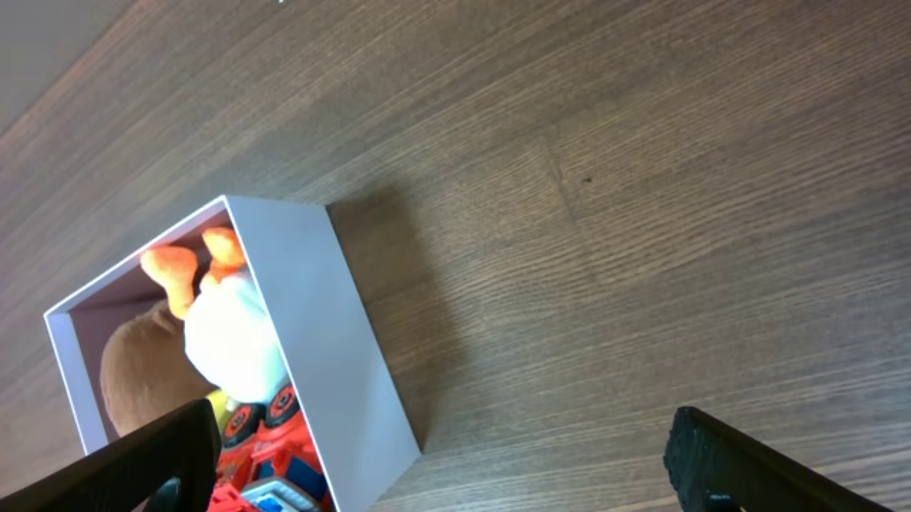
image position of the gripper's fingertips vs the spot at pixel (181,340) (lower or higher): Lower
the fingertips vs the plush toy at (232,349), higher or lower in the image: Lower
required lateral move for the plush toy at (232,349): Left
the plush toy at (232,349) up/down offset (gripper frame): Down: 100mm
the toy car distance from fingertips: 218mm
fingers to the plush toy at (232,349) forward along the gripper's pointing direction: 161mm
